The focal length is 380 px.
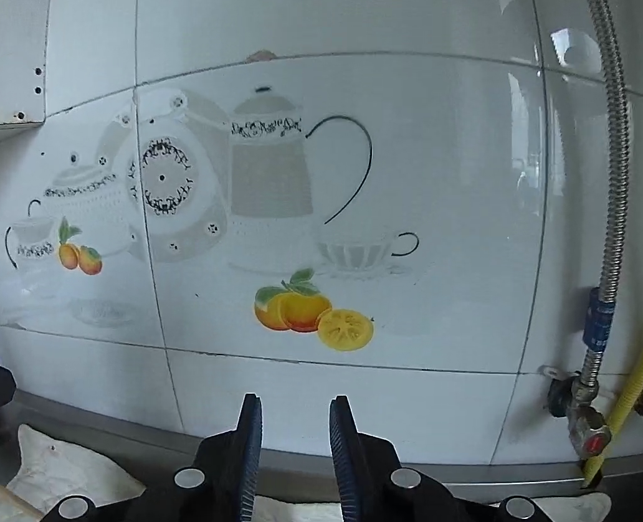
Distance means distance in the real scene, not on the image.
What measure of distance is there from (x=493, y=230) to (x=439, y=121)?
0.291ft

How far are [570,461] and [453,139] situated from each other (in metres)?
0.341

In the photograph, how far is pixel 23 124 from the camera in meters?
0.279

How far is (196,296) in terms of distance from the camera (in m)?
0.325

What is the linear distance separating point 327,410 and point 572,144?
0.312m

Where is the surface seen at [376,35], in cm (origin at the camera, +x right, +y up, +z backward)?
(4.3, 16.8, -24.7)

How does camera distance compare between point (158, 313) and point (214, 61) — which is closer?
point (214, 61)

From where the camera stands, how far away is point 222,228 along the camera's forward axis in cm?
30.5

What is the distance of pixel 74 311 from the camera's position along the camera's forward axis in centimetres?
35.8

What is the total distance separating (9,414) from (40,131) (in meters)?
0.457

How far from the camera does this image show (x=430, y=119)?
258 mm

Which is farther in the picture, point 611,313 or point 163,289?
point 163,289

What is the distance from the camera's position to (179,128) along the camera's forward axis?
0.946 feet

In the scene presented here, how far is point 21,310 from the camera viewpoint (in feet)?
1.237

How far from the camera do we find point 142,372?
14.24 inches

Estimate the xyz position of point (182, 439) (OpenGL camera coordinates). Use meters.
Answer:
(-0.151, -0.194, -0.368)

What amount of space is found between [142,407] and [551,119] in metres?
0.485

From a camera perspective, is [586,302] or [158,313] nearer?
[586,302]

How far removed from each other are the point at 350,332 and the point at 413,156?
0.148 m

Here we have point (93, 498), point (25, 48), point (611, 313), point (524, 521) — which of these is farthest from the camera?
point (93, 498)

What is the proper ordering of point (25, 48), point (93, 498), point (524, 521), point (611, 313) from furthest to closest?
point (93, 498), point (25, 48), point (611, 313), point (524, 521)

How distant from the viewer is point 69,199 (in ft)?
1.058

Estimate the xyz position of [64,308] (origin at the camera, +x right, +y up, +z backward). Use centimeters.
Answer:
(-28.9, -4.6, -36.1)
